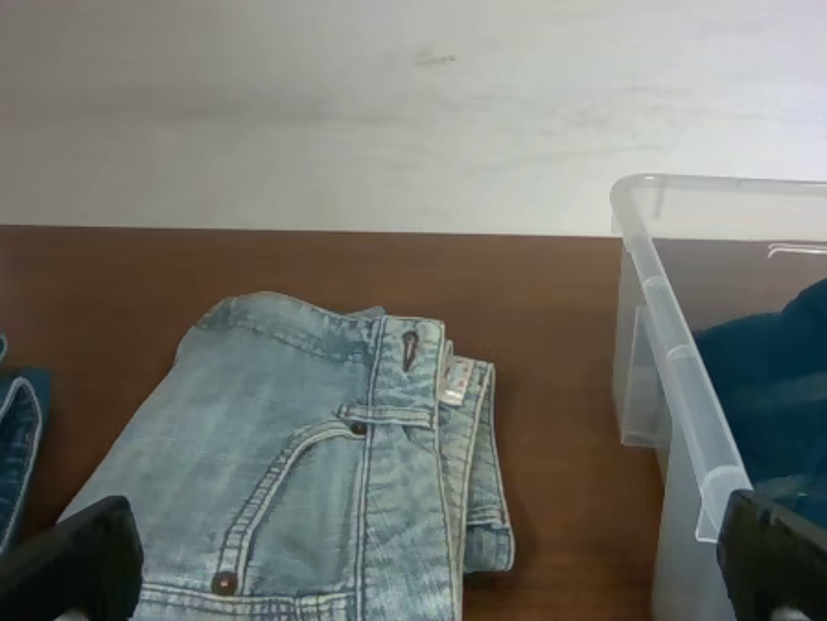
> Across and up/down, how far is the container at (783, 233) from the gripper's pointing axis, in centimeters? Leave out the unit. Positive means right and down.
[20.8, 4.0]
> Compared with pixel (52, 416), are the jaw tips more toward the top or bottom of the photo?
bottom
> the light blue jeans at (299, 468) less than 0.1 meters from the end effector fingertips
no
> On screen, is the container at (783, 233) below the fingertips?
no
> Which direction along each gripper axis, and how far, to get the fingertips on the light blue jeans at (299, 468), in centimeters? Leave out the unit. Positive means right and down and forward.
[-6.6, 12.6, 16.1]
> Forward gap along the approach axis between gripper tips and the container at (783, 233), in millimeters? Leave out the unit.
269
